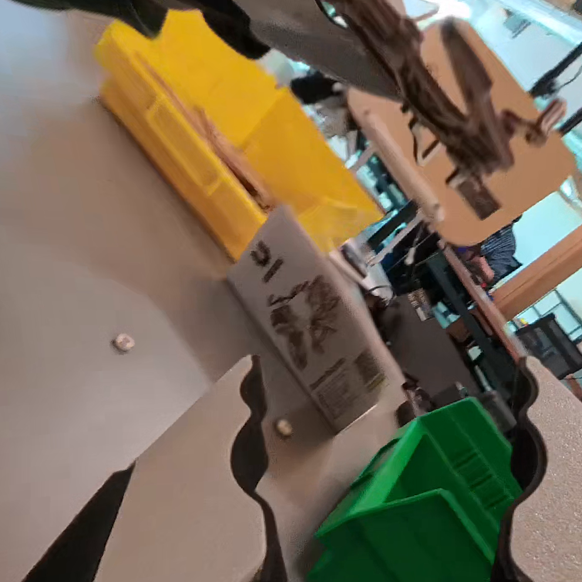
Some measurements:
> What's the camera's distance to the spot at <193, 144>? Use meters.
About 0.458 meters.
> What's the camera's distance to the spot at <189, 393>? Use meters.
About 0.291 meters.
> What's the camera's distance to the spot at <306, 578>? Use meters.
About 0.234 meters.
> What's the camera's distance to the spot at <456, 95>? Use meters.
About 0.796 meters.
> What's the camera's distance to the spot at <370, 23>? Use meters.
About 0.160 meters.
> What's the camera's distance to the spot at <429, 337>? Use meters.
About 0.756 meters.
